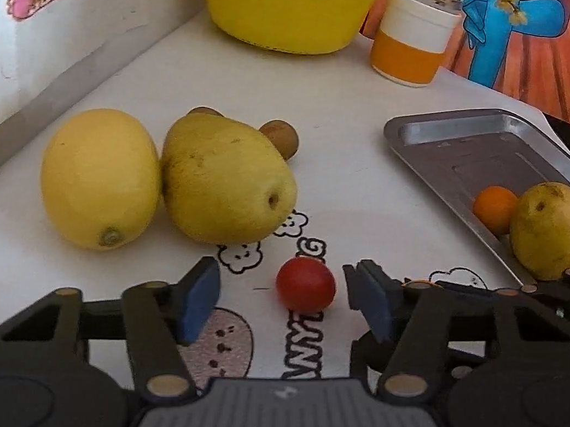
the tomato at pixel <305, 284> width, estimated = 2.4 centimetres
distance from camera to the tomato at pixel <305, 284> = 15.3 centimetres
